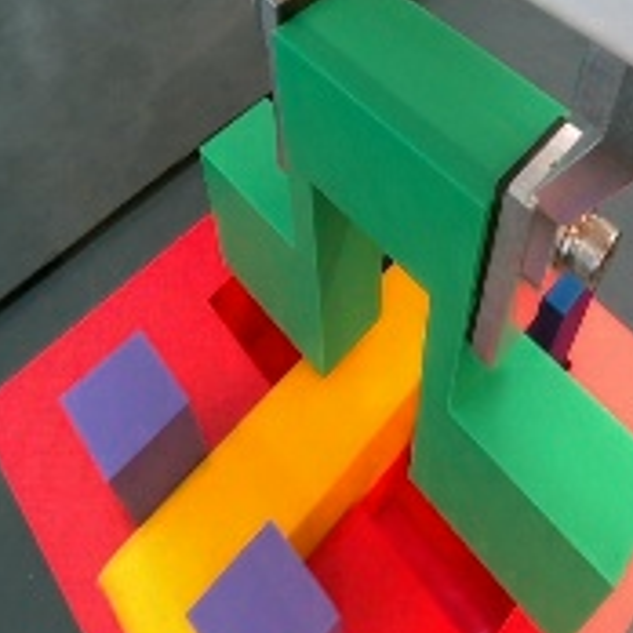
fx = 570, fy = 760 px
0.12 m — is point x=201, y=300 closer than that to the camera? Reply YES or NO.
NO
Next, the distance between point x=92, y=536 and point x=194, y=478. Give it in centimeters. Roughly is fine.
5
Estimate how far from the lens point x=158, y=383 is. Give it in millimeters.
185
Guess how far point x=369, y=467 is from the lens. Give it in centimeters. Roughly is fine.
22
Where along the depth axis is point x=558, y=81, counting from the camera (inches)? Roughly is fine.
16
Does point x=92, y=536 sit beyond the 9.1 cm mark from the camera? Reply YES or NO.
YES
